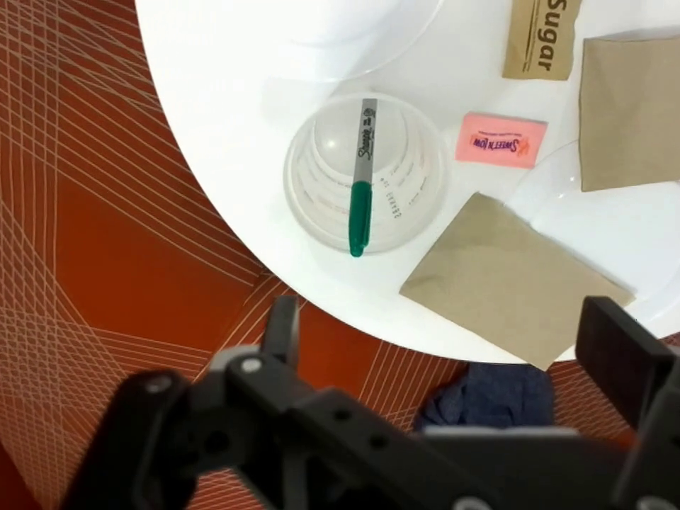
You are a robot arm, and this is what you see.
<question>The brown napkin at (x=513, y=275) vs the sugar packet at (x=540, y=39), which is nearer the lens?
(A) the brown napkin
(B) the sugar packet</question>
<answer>(B) the sugar packet</answer>
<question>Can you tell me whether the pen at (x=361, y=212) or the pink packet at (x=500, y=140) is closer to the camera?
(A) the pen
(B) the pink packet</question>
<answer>(A) the pen</answer>
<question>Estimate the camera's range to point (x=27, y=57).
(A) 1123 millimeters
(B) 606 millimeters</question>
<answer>(B) 606 millimeters</answer>
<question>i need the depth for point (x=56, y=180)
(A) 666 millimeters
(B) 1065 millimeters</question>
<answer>(A) 666 millimeters</answer>
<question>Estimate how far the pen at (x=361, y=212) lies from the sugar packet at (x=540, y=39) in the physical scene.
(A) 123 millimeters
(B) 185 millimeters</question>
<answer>(B) 185 millimeters</answer>
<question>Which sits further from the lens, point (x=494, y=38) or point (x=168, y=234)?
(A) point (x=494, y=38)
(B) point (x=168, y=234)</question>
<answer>(B) point (x=168, y=234)</answer>
